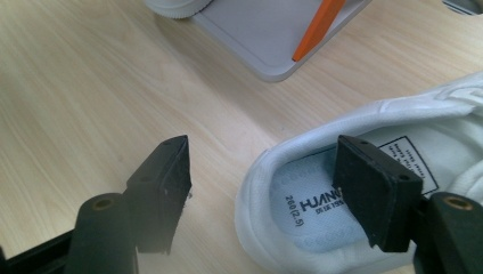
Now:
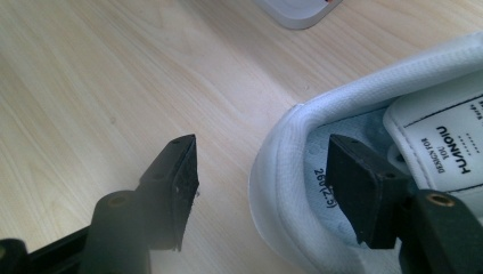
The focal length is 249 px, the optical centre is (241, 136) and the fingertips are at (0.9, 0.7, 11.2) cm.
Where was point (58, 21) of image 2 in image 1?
[74, 74]
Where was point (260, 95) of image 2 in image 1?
[244, 136]
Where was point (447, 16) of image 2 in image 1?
[386, 72]
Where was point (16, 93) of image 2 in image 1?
[34, 134]
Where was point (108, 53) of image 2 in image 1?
[117, 101]
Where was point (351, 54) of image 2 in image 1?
[316, 101]
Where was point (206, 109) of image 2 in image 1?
[200, 148]
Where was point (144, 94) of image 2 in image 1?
[147, 135]
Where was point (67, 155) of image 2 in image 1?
[79, 190]
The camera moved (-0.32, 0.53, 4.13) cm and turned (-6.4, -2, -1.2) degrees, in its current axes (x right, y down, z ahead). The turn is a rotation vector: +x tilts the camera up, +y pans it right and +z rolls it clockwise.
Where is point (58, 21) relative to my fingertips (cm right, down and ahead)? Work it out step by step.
Match in image 1: (74, 74)
Lens distortion: small
Without the rotation = (74, 74) rotated by (6.4, 2, 1.2) degrees = (82, 42)
Disparity in x = 82 − 58 = 24 px
Pixels from centre = 82 − 241 = -159 px
Depth = (focal length × move right − pixels from centre × move ahead) / disparity = (249 × (-0.32) − (-159) × 4.13) / 24 = (-79.68 − (-656.67)) / 24 = 576.99 / 24 = 24.0 cm
Right of the camera ≈ -17.8 cm
Down from the camera ≈ -11.3 cm
From the fingertips = (right, down, depth) − fingertips = (-17.8, -11.3, 24.0) − (0.9, 0.7, 11.2) = (-18.7, -12.0, 12.8) cm
If I closed now, would that point be between the fingertips? no
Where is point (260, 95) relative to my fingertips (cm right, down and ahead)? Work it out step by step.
Match in image 1: (244, 136)
Lens distortion: small, but the point shifts too little to triangulate reliably
Depth ≈ 19.3 cm
Right of the camera = (x − centre x) × depth / focal length = (260 − 241) × 19.3 / 249 = 1.5 cm
Down from the camera = (y − centre y) × depth / focal length = (95 − 136) × 19.3 / 249 = -3.2 cm
From the fingertips = (right, down, depth) − fingertips = (1.5, -3.2, 19.3) − (0.9, 0.7, 11.2) = (0.6, -3.9, 8.1) cm
If I closed now, would that point be between the fingertips? no
